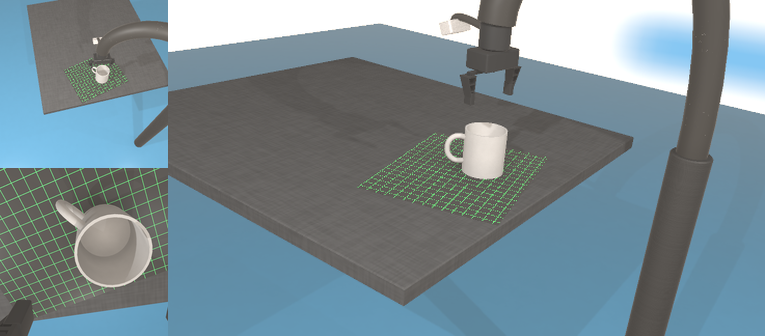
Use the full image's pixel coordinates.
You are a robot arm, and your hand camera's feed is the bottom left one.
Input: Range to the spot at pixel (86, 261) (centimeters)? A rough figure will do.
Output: Approximately 22 cm.
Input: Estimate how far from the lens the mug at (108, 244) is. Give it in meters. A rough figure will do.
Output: Approximately 0.26 m.
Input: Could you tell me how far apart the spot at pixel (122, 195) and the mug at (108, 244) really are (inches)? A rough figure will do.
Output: Approximately 3 in.
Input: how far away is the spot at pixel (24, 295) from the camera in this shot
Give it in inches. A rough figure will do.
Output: Approximately 12 in.
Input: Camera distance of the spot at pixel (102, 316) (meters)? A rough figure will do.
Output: Approximately 1.46 m.
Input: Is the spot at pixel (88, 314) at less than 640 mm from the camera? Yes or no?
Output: No.
